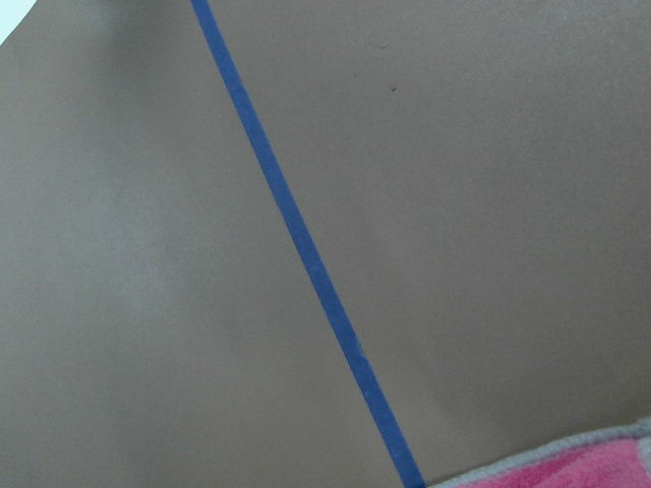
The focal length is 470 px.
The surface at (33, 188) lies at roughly 340 mm from the camera.
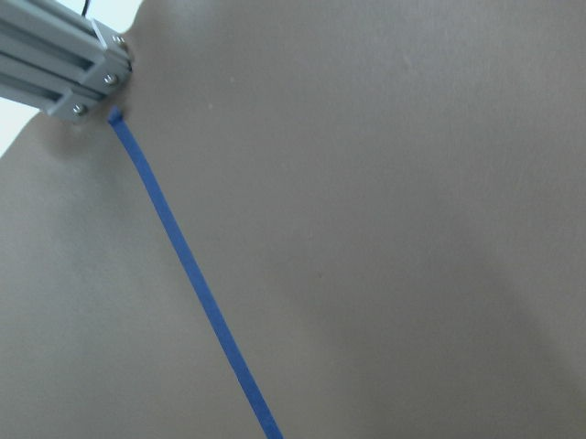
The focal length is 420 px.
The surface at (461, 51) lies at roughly 218 mm from the camera.
